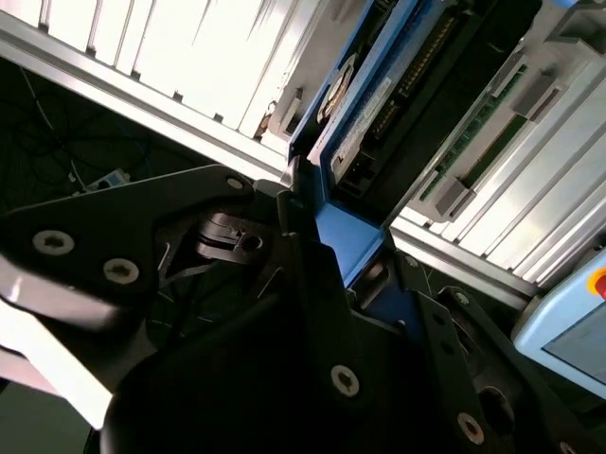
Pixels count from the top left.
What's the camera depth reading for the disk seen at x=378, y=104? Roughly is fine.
About 0.12 m
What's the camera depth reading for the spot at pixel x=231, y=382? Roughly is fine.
About 0.06 m
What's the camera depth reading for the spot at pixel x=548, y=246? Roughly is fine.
About 0.41 m
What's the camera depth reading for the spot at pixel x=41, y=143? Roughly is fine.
About 1.20 m
